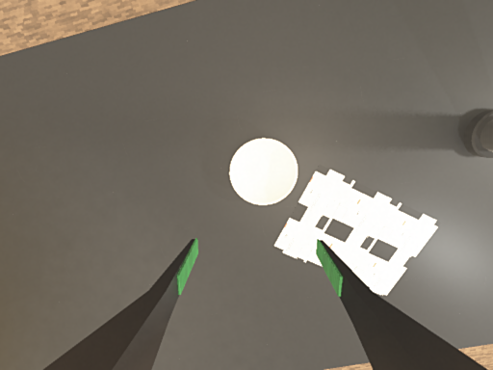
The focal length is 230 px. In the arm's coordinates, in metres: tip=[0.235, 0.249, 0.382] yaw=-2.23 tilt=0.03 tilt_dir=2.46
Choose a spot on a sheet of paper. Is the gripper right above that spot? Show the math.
Sheet of paper: at (355, 229)
Where the gripper would land: (252, 163)
Offset right in the picture ≈ 0.226 m
Offset up in the picture ≈ -0.146 m
Picture right, in the arm's axes = (cos(yaw), sin(yaw)) = (cos(-2.23), sin(-2.23)) = (-0.612, -0.790)
Picture up, in the arm's axes = (-sin(yaw), cos(yaw)) = (0.790, -0.612)
Move = offset right × picture right + offset up × picture up = 0.226 × (-0.612, -0.790) + (-0.146) × (0.790, -0.612) = (-0.254, -0.089) m
New position = tip + move = (0.235, 0.249) + (-0.254, -0.089) = (-0.019, 0.160) m
Length of the move = √((-0.254)² + (-0.089)²) = 0.269 m
Lined up (within 0.02 m)? 0.269 ≥ 0.02, so no
